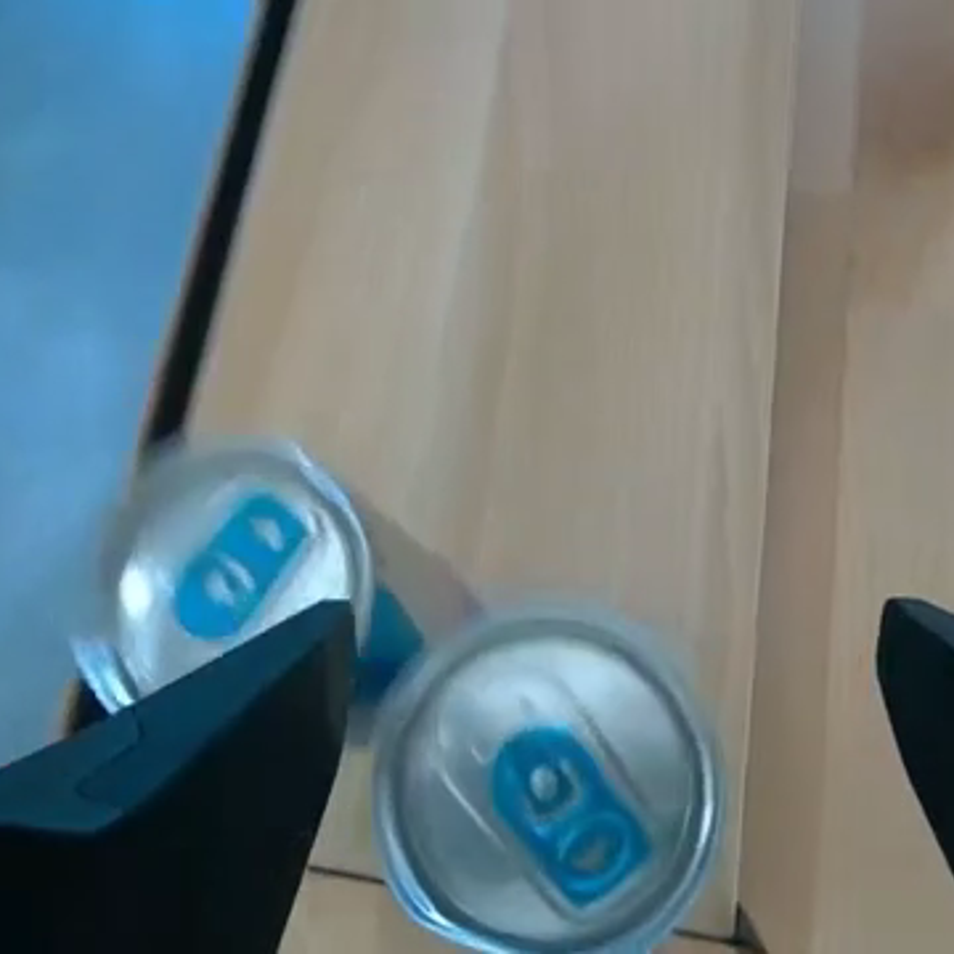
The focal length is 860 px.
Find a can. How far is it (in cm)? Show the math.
Position in the image: (547, 767)
Edge pixels: (374, 779), (722, 779)
Span in pixels = 722 - 374 = 348 px
Real span ≈ 5.0 cm
Depth = focal length * real span / span in pixels = 860 * 5.0 / 348 = 12.4 cm
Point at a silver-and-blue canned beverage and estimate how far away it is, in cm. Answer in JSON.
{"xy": [245, 539], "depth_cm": 13.8}
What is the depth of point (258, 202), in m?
0.318
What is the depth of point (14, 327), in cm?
133.9
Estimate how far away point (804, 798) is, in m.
0.281
